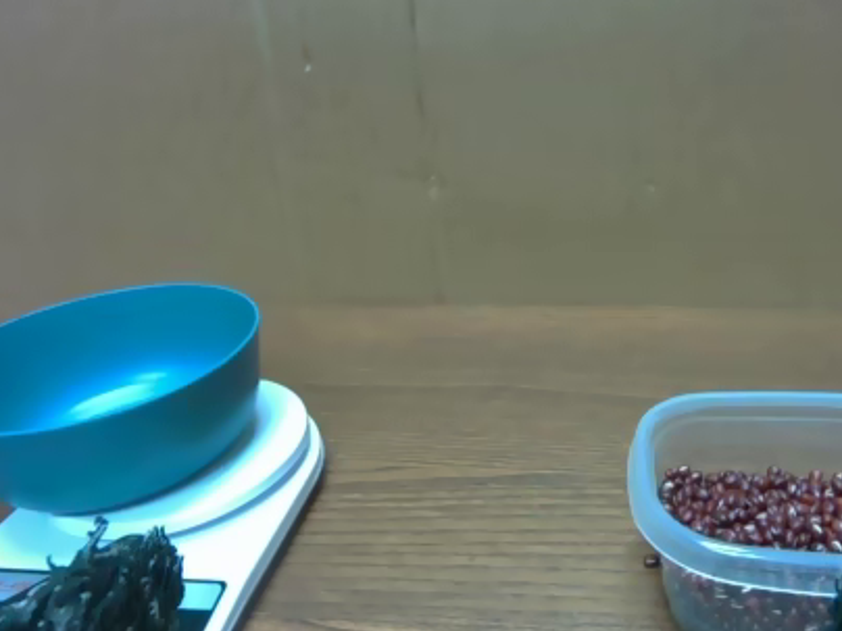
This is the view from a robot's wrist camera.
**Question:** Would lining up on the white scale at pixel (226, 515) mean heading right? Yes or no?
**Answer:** no

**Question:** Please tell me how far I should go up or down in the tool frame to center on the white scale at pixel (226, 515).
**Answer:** down by 6.4 inches

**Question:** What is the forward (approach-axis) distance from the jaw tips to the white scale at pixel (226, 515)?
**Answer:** roughly 7.9 inches

